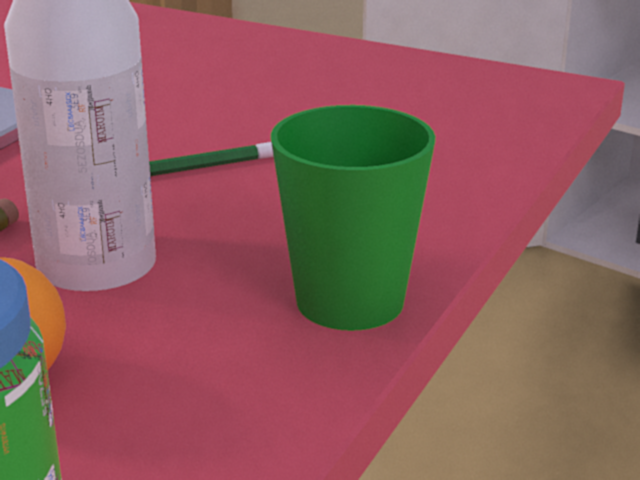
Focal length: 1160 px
- viewer distance to the cup located at x=351, y=209: 51.8 cm
- closer: the spot at pixel x=1, y=386 or the spot at pixel x=31, y=315: the spot at pixel x=1, y=386
- larger camera distance the spot at pixel x=601, y=336 or the spot at pixel x=155, y=128: the spot at pixel x=601, y=336
- the spot at pixel x=617, y=392 distance to camera: 157.8 cm
- estimated depth of the spot at pixel x=614, y=309: 176.7 cm
- distance the cup located at x=351, y=209 to the spot at pixel x=155, y=128: 29.5 cm
- the spot at pixel x=296, y=125 z distance from camera: 56.1 cm
